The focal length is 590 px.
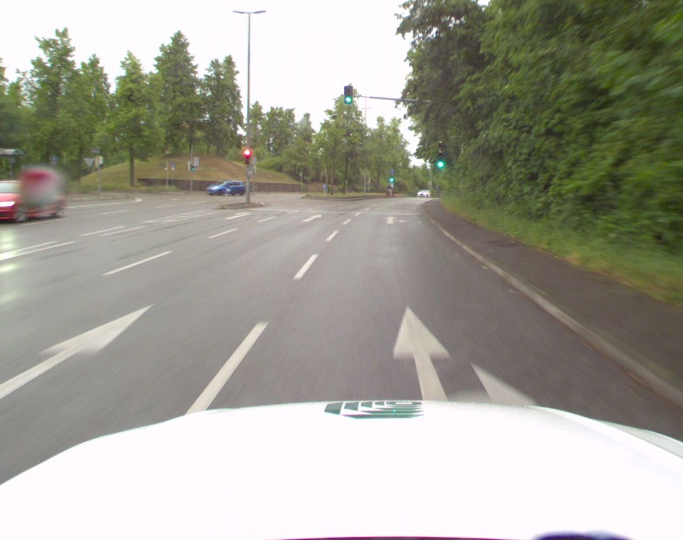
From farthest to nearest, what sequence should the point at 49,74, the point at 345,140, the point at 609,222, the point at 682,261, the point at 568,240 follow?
1. the point at 345,140
2. the point at 49,74
3. the point at 568,240
4. the point at 609,222
5. the point at 682,261

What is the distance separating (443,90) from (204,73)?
60.2 m

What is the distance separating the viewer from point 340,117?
5498 cm

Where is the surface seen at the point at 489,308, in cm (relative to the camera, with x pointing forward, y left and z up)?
(732, -182, -43)

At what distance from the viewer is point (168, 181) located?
65.2 metres

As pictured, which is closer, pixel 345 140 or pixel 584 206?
pixel 584 206

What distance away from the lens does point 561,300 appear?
7001 mm

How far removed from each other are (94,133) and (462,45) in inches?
1884

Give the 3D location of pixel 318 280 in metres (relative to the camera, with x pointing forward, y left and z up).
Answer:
(9.25, 0.32, -0.12)

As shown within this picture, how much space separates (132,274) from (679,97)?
8.47 metres

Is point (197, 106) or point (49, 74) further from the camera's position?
point (197, 106)

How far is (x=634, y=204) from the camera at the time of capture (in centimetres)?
909

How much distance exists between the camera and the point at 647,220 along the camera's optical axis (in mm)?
8774

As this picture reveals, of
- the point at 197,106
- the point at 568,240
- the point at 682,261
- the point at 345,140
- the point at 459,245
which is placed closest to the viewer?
the point at 682,261

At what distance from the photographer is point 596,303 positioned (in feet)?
22.2

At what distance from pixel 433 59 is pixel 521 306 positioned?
16.5 m

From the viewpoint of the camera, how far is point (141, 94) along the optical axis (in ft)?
188

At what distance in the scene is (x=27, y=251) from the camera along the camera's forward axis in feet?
42.3

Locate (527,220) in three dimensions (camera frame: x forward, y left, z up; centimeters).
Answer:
(1443, -462, 123)

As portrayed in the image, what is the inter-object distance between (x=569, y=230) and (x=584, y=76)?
3.00m

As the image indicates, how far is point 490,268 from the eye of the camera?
10.1m

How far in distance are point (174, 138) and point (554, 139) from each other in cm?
6676

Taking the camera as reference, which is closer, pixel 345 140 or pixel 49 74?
pixel 49 74
